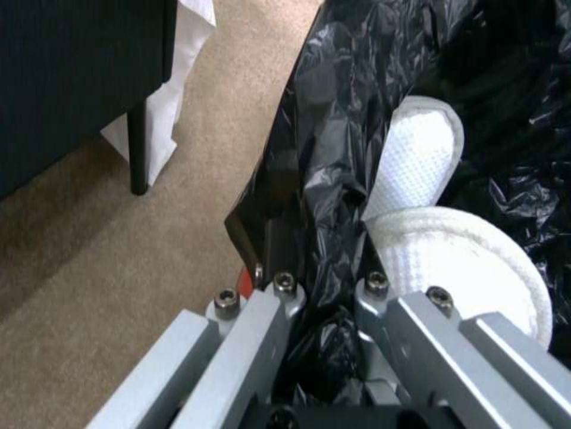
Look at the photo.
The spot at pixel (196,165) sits 55.1 cm from the camera.
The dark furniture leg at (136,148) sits 41.7 cm from the camera.
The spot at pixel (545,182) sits 18.3 cm from the camera.
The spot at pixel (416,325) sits 7.5 cm from the camera.
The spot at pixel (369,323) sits 9.2 cm from the camera.
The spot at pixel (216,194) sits 54.6 cm from the camera.
